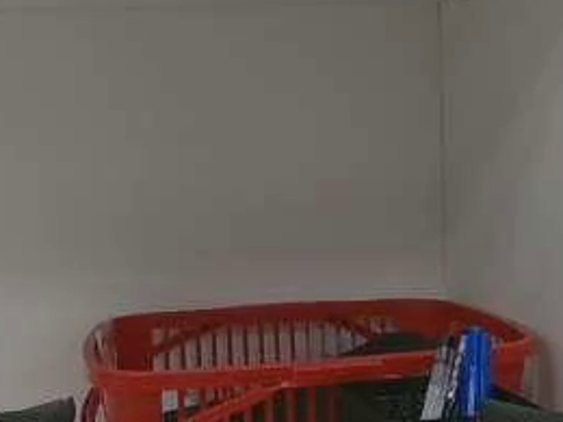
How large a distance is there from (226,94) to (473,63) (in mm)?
167

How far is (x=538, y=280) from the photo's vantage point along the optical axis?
490 mm

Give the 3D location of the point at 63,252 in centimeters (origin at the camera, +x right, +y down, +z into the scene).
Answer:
(-14.9, 2.8, 57.4)

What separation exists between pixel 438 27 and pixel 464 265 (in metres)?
0.172

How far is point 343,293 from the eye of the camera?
0.614 m

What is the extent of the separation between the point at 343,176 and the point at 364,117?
45 mm

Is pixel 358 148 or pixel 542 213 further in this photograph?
pixel 358 148

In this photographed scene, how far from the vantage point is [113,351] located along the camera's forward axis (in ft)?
1.768

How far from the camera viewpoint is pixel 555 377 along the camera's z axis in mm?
474

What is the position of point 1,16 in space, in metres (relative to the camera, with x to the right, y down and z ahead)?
(-0.188, -0.130, 0.559)

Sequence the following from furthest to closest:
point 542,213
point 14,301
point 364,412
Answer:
point 14,301, point 542,213, point 364,412

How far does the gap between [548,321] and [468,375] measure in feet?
0.303

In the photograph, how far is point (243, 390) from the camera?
42.0 cm

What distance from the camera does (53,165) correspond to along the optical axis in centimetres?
57.1

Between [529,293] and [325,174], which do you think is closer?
[529,293]

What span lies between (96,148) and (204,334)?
0.148m

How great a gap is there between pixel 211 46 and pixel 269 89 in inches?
1.99

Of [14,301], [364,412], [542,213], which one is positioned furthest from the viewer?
[14,301]

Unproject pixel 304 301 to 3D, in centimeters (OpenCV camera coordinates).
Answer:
(1.6, 6.5, 60.8)

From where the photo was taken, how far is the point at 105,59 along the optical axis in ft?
1.885

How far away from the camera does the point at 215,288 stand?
1.954 feet

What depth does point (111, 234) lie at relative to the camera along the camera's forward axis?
0.580 m

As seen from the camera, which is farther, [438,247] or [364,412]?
[438,247]
